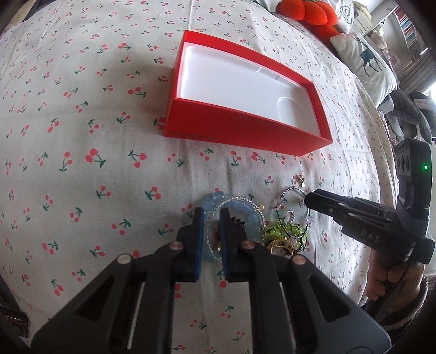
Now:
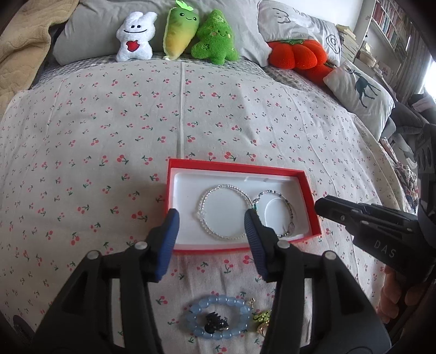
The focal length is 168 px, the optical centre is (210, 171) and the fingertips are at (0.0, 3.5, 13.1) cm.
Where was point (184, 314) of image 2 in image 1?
[181, 218]
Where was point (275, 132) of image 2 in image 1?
[281, 57]
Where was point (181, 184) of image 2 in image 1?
[192, 57]
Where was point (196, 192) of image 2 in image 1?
[208, 67]
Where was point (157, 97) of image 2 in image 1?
[166, 6]
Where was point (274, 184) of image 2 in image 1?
[284, 86]
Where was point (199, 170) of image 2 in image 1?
[212, 49]
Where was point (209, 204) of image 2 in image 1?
[220, 82]
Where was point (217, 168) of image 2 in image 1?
[230, 51]
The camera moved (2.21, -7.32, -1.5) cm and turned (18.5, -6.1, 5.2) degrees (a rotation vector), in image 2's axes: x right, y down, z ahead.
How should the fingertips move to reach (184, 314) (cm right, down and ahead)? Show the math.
Same point in image 1: (181, 218)
Lens distortion: too large to triangulate
Depth ~ 12.7 cm
Right of the camera ~ -2.8 cm
Down from the camera ~ 15.1 cm
From the fingertips = (right, down, depth) - fingertips = (-2.8, 15.1, 12.7) - (0.0, 3.5, 13.1) = (-2.8, 11.6, -0.4) cm
If I closed now, would that point be between the fingertips? no
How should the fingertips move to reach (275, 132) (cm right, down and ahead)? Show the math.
Same point in image 1: (281, 57)
Lens distortion: too large to triangulate
Depth ~ 32.1 cm
Right of the camera ~ 13.3 cm
Down from the camera ~ -8.0 cm
From the fingertips = (right, down, depth) - fingertips = (13.3, -8.0, 32.1) - (0.0, 3.5, 13.1) = (13.3, -11.5, 19.0) cm
If I closed now, would that point be between the fingertips? no
